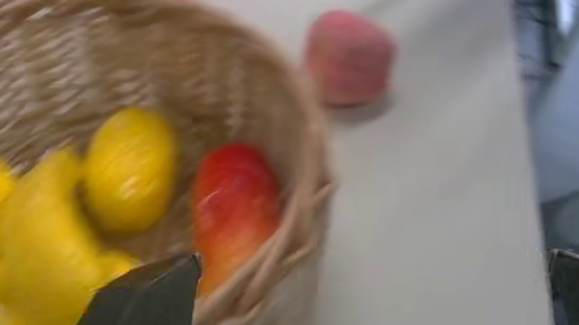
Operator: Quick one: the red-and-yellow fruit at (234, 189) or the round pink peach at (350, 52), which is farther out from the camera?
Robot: the round pink peach
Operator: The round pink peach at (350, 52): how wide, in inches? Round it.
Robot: ~2 inches
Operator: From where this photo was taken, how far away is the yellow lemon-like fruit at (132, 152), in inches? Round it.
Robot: ~10 inches
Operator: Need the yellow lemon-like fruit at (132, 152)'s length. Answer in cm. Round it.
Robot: ~7 centimeters
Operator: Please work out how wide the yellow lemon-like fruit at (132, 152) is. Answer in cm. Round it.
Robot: ~4 centimeters
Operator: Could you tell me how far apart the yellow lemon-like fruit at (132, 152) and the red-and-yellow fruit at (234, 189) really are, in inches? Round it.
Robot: ~2 inches
